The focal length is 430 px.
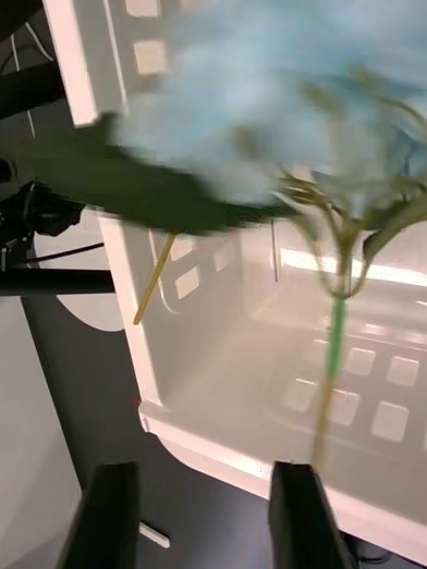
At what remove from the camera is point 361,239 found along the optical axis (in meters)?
0.255

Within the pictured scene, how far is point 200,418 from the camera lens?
25.2 cm

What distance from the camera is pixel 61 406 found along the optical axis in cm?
230.8

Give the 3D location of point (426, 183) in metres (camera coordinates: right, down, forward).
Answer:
(0.104, -0.050, 0.207)

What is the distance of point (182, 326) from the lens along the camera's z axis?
26.1 centimetres

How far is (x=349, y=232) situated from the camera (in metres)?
0.251

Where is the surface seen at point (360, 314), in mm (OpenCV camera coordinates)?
(95, 19, 278)

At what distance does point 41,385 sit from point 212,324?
7.183 feet

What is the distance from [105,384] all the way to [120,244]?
1875 mm

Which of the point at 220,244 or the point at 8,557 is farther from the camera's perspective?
the point at 8,557

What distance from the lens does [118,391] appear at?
1938mm

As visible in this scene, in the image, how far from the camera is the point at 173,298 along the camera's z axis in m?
0.250

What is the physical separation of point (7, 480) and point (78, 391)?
0.564m

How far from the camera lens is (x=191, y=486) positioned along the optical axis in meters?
1.976

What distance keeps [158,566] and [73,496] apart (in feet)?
2.120

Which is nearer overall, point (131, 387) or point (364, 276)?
point (364, 276)

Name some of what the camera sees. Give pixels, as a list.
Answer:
- blue flower (308, 101)

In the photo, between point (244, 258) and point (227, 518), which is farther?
point (227, 518)
